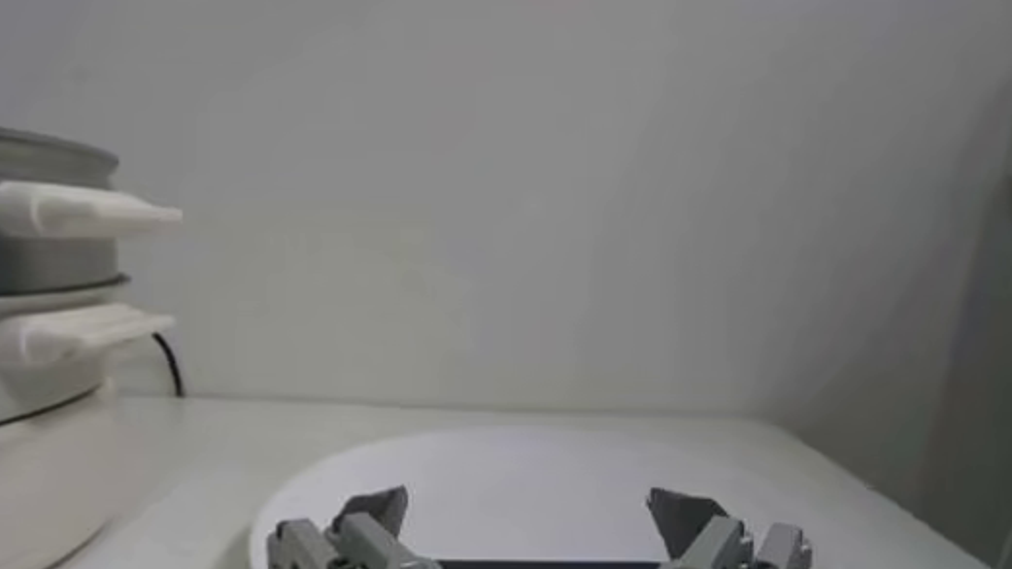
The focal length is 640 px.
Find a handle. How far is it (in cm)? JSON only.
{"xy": [63, 212], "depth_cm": 27.8}
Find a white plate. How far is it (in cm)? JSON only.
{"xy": [521, 492], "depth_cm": 45.9}
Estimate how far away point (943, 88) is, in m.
0.638
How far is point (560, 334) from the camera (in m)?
0.674
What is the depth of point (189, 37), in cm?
61.2
